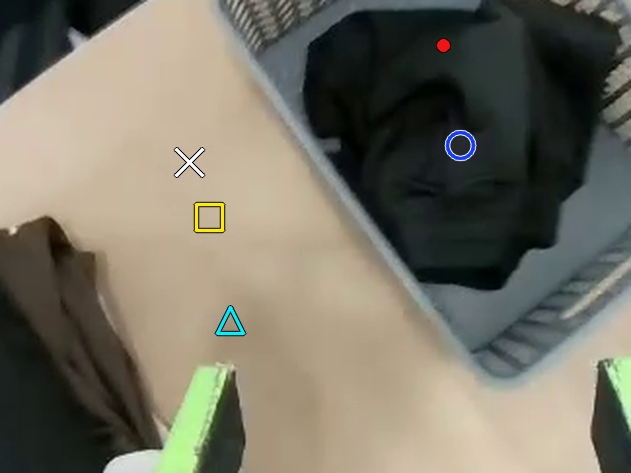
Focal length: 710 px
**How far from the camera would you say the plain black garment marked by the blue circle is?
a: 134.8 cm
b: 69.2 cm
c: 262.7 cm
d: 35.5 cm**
d

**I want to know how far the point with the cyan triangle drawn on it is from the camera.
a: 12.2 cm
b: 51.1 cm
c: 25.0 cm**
b

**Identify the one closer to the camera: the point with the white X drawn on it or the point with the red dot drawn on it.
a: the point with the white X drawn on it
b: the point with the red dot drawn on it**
b

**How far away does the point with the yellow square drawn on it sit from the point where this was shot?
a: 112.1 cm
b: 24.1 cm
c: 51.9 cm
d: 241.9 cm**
c

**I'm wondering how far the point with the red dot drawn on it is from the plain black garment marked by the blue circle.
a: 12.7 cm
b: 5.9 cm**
b

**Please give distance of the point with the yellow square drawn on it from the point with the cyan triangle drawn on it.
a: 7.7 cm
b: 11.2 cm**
a

